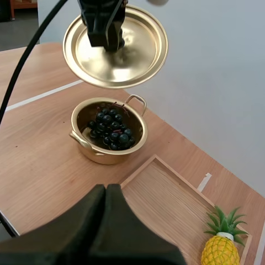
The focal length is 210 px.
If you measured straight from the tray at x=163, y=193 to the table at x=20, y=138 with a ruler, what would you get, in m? Approximately 0.325 metres.
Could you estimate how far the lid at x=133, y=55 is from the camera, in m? The depth is 0.362 metres.
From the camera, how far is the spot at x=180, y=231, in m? I'd estimate 0.406 metres.
